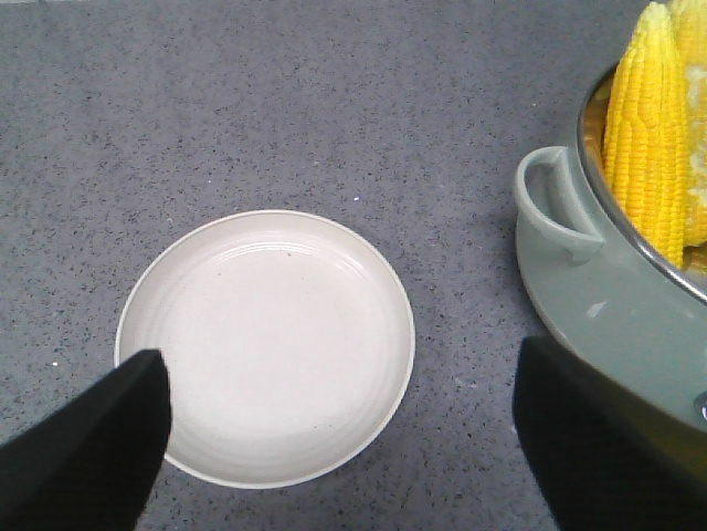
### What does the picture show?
It shows an empty white plate beside a grey-green pot of corn on a dark speckled surface.

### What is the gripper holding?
The gripper isn't holding anything.

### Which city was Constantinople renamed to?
Istanbul

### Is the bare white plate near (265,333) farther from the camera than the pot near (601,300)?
yep

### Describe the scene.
An empty white plate sits on a dark speckled surface. To its right is a grey-green pot with a metal rim and yellow corn inside. Two dark, blurry gripper fingers show at the bottom of the view.

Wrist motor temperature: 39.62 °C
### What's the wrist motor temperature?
The wrist motor temperature is 39.62 °C.

